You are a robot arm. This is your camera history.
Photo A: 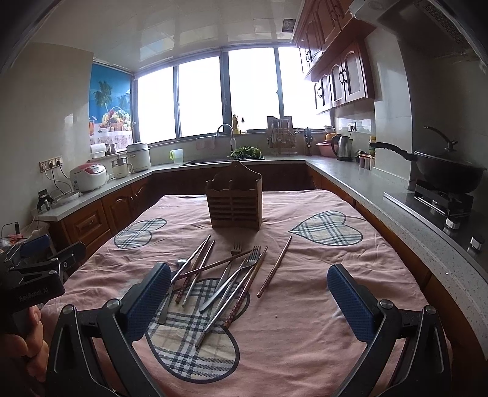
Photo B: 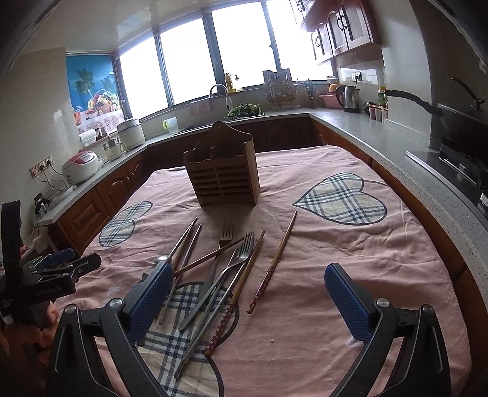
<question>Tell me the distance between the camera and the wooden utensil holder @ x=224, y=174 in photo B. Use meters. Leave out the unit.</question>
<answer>0.393</answer>
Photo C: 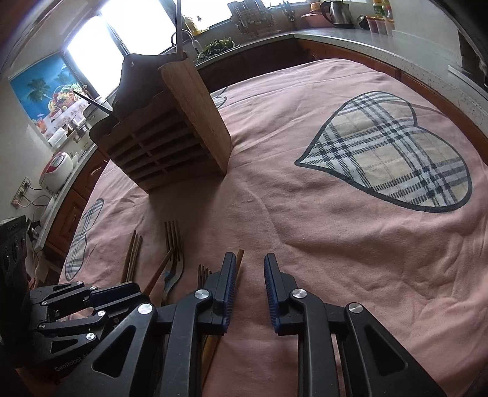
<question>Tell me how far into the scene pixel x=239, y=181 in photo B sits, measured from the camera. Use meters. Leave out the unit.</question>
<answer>0.395</answer>
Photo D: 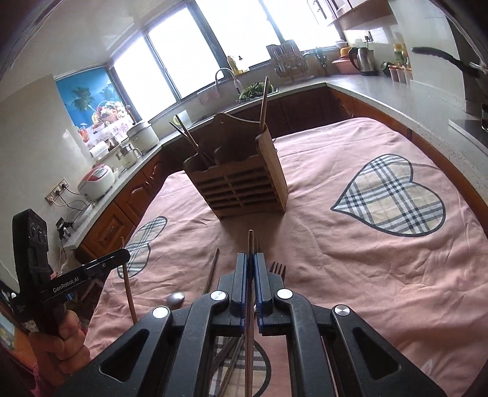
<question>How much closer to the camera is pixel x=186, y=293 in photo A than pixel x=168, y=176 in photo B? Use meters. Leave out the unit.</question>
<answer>0.383</answer>
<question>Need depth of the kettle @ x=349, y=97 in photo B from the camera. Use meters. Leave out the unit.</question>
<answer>1.127</answer>
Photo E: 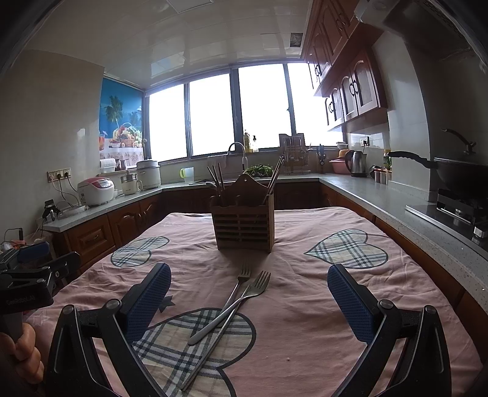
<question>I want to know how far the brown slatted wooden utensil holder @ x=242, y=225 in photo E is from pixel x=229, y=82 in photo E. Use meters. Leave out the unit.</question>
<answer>2.317</answer>
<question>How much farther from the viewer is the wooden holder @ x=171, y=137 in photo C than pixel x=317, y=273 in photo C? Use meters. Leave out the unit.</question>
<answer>0.057</answer>
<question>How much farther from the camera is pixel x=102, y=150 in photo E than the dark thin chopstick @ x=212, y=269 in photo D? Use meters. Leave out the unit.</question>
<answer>1.237</answer>
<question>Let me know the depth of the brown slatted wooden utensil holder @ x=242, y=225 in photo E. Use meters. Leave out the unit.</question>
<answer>0.452</answer>
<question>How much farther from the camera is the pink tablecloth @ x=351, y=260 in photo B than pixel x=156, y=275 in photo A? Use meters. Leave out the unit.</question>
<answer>0.149</answer>
